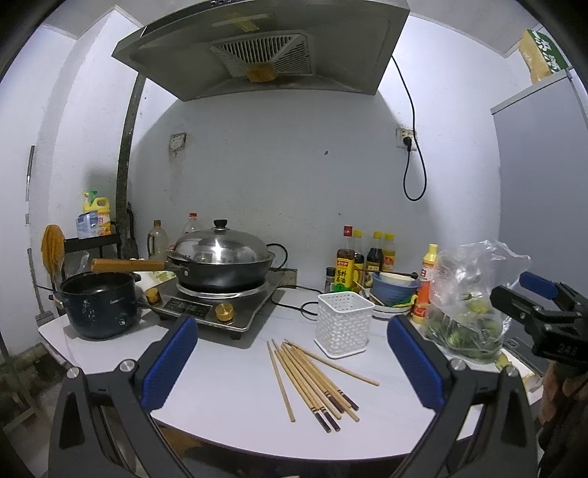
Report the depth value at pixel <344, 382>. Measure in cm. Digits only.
36.0
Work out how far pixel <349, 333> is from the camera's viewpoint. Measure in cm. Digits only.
43.2
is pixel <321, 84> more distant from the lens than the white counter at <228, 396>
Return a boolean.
True
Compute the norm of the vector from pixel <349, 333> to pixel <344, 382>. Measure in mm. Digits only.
106
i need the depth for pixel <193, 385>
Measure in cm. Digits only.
32.2
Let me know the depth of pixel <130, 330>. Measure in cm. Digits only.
45.2
